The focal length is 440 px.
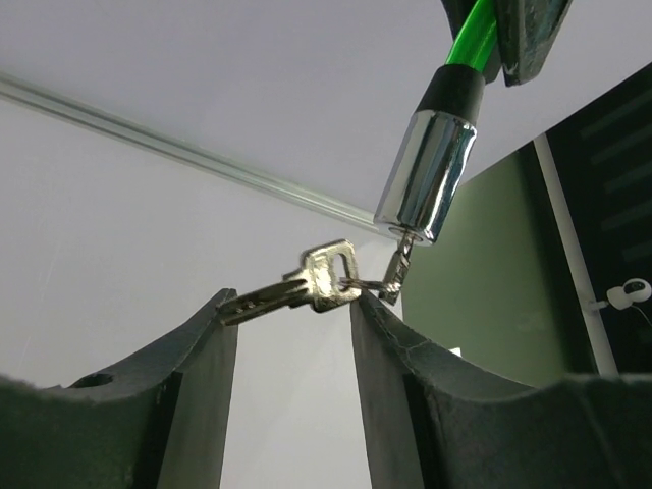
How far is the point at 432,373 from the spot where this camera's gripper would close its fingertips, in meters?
0.076

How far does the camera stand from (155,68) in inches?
26.36

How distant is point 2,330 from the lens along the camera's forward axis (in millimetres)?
555

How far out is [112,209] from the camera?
2.314ft

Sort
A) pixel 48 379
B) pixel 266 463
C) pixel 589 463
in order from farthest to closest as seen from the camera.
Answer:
pixel 266 463, pixel 48 379, pixel 589 463

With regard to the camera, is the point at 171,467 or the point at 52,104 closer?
the point at 171,467

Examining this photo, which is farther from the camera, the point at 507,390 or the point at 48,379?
the point at 48,379

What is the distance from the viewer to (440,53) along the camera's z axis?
66.3 centimetres

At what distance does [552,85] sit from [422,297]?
0.986m

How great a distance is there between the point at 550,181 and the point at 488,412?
222.9 centimetres

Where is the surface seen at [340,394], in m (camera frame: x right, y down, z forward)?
(0.026, 0.278, 0.816)

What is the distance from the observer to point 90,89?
69.8 cm

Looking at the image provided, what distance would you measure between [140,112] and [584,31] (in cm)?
69.4

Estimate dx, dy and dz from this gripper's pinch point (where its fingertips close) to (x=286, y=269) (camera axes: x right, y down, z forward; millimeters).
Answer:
(-67, 31, 709)

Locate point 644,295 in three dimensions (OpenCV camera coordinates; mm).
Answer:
(1182, 192, 1701)

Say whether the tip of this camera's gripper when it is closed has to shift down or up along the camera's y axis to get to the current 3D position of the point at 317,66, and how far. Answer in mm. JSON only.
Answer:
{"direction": "up", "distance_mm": 290}

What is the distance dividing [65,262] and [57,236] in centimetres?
4.3

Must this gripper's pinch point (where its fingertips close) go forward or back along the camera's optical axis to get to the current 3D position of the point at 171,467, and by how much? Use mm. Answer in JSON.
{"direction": "back", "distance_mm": 82}

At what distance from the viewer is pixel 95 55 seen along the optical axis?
64.5 centimetres

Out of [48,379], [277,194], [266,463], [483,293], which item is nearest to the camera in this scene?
[48,379]

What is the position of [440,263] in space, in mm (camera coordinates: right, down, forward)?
(436, 72, 1717)

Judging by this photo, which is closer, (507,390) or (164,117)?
(507,390)

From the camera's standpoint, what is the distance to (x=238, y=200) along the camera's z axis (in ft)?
2.821

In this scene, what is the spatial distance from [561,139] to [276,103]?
1.776m

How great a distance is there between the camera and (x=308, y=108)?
749mm

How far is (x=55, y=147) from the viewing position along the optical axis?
0.693 metres

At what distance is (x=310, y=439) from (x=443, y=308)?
0.998 meters
